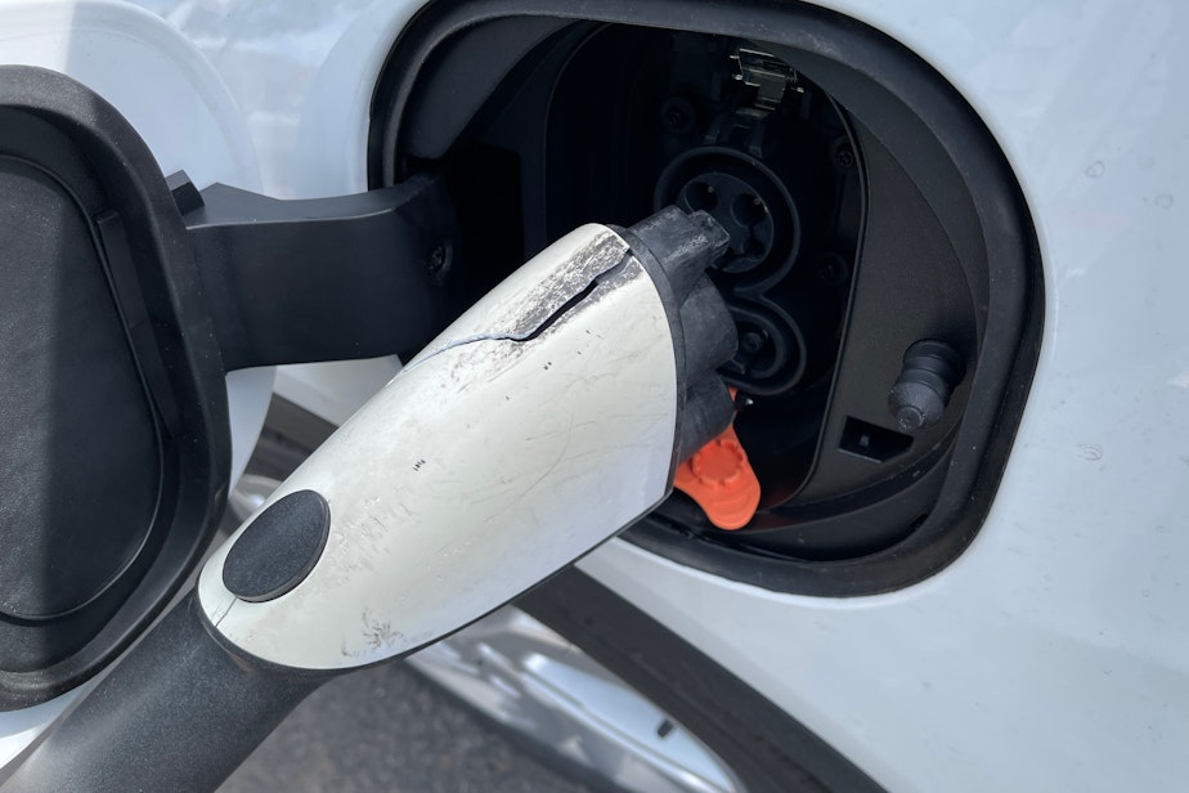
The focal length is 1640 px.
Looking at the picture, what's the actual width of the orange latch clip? 0.8 in
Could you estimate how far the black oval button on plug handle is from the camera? 16.1 in
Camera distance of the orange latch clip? 18.1 in
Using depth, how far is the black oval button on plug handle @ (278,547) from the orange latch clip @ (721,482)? 5.0 in
